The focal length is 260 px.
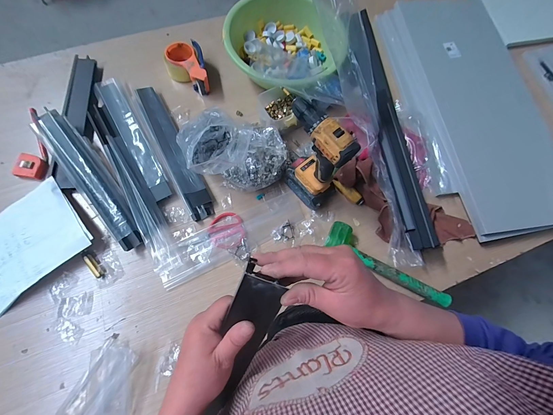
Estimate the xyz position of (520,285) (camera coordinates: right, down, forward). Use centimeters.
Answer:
(138.2, 44.5, 145.1)

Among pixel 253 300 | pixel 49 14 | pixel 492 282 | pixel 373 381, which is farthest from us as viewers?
pixel 49 14

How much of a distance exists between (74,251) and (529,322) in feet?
6.867

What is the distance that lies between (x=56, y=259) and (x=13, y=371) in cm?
24.3

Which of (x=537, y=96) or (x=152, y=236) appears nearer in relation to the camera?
(x=152, y=236)

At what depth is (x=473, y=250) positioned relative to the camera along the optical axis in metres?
0.683

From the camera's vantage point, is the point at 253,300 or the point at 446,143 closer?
the point at 253,300

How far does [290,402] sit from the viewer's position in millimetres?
216

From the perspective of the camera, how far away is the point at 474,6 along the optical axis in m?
0.964

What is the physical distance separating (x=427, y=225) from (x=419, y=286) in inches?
5.83

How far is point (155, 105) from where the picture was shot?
0.712 meters

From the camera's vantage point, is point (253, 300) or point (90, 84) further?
point (90, 84)

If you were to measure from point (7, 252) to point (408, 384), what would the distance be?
0.820 meters

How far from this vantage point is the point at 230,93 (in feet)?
2.526

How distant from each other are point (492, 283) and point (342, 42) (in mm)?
1617

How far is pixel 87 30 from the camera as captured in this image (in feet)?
6.100

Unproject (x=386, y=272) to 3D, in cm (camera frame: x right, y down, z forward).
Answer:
(26.5, 15.7, 61.6)

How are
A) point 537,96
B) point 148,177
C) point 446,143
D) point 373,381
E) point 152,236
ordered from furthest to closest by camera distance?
point 537,96, point 446,143, point 148,177, point 152,236, point 373,381

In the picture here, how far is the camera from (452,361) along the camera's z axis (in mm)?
219

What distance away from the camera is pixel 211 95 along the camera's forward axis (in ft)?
2.528

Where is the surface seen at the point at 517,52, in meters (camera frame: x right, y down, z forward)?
(0.793, -0.509, 0.842)

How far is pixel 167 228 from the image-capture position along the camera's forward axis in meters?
0.618

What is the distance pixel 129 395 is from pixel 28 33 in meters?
2.439
